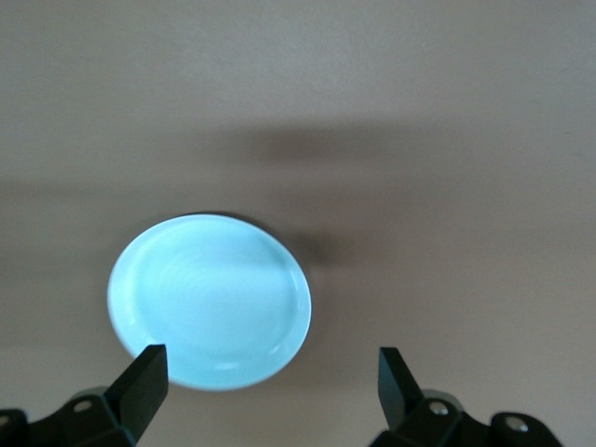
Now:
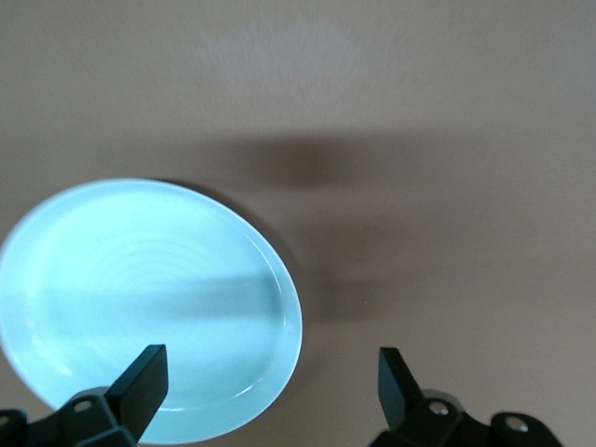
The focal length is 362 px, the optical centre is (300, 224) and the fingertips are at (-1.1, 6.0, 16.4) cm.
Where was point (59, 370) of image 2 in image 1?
[146, 339]
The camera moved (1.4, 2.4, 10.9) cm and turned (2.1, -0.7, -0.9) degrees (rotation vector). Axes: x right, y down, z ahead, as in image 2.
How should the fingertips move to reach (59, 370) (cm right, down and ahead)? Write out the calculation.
In image 1: (146, 339)
Lens distortion: small
Corrected for the turn = (146, 339) rotated by (-2.1, 0.7, 0.9) degrees = (147, 351)
Parallax in x = 147 − 59 = 88 px
Pixels from centre = 147 − 300 = -153 px
Depth = (focal length × move right − pixels from centre × move ahead) ÷ parallax = (362 × 1.4 − (-153) × 10.9) ÷ 88 = (506.8 − (-1667.7)) ÷ 88 = 2174.5 ÷ 88 = 24.7 cm
Right of the camera ≈ -16.7 cm
Down from the camera ≈ 10.1 cm
From the fingertips = (right, down, depth) − fingertips = (-16.7, 10.1, 24.7) − (-1.1, 6.0, 16.4) = (-15.6, 4.1, 8.3) cm
Would closing now pinch that exact spot? no
